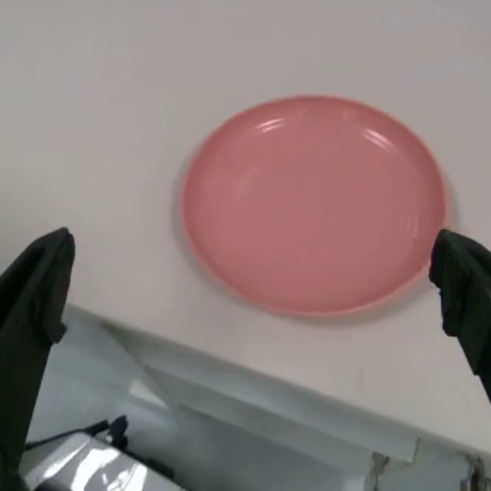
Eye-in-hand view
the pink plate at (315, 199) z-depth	33.4 centimeters.
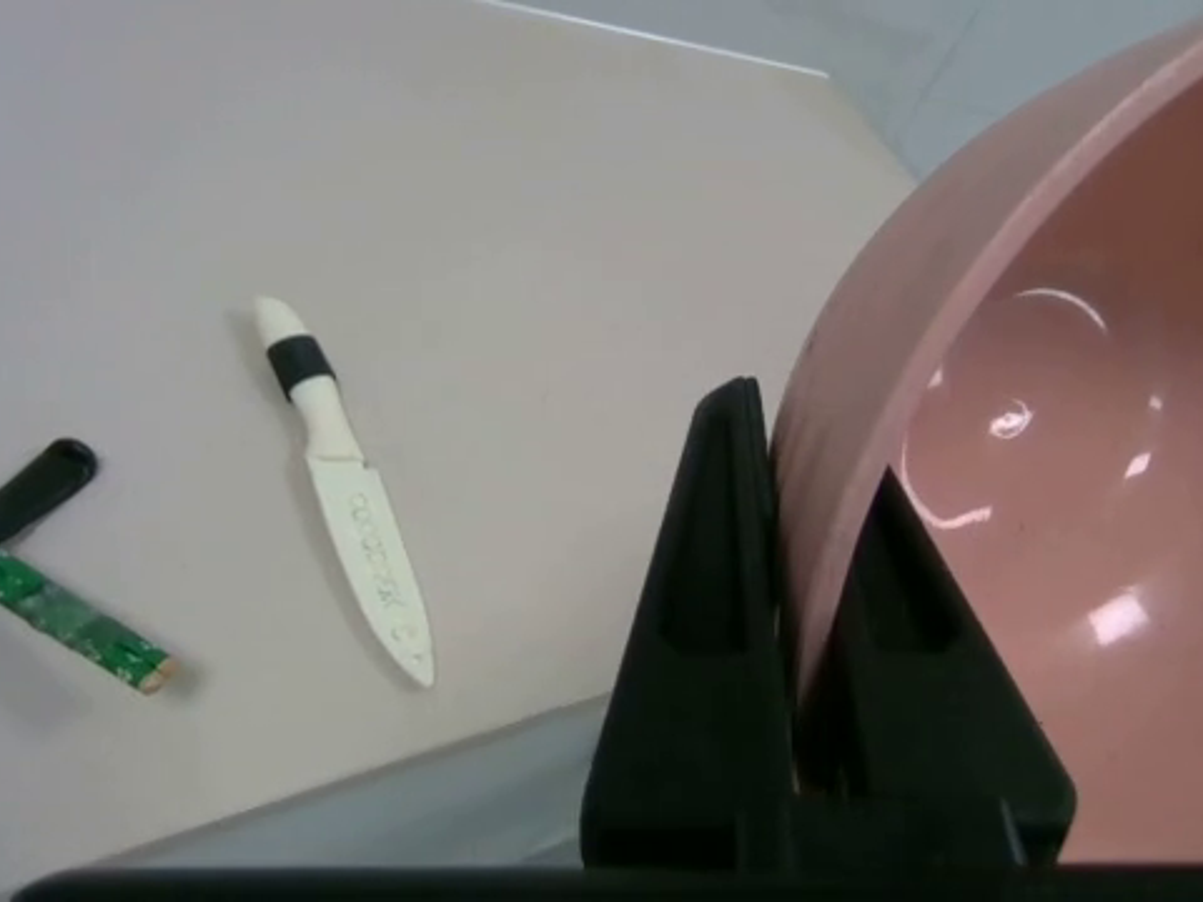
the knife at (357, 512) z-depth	34.6 centimeters.
